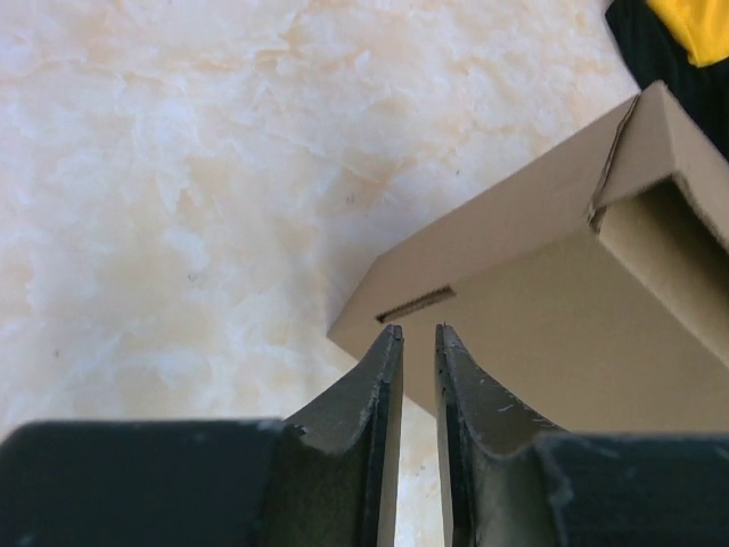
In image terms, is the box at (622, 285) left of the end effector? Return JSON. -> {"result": false}
